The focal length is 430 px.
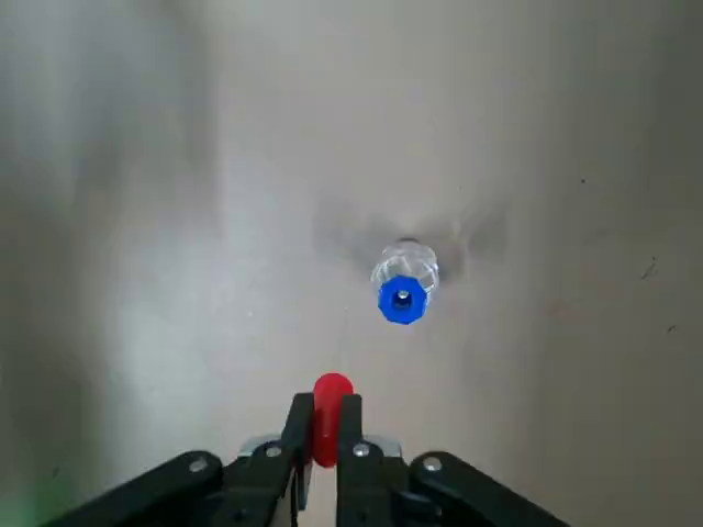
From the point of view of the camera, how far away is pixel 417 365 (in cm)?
42.4

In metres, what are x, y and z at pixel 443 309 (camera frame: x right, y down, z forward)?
(0.086, 0.042, 0.406)

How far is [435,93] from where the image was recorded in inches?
14.35

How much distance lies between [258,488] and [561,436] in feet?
1.35

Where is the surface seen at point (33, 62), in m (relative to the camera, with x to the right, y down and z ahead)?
(-0.325, -0.207, 0.430)

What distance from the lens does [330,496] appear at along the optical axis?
0.48 meters

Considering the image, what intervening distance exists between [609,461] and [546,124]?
0.33 m

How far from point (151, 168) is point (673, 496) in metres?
0.61

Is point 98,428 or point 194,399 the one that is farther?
point 98,428

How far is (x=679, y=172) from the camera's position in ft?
1.13

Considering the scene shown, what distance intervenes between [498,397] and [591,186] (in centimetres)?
21.5

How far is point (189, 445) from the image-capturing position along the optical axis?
499mm

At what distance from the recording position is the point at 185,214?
0.43m

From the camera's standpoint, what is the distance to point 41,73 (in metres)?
0.43

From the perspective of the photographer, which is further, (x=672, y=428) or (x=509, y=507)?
(x=672, y=428)

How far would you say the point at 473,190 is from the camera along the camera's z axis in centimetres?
37.7

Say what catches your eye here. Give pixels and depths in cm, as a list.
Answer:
- dropper bottle (403, 282): 30.3 cm

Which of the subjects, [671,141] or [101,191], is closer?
[671,141]
